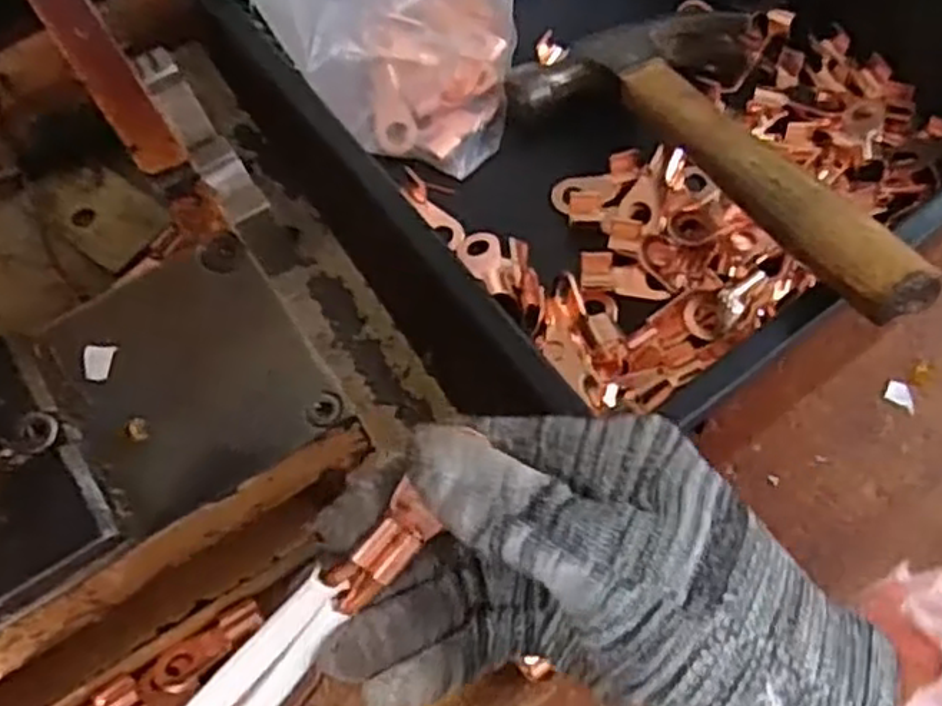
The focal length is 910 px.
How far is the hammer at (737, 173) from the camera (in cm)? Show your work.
Edge pixels: (511, 68), (930, 304)
Actual size across the view ≈ 18.9 cm
Apparent size = √((930 - 511)² + (304 - 68)²) = 481 px
Distance from the camera = focal length × actual size / apparent size = 910 × 18.9 / 481 = 35.8 cm
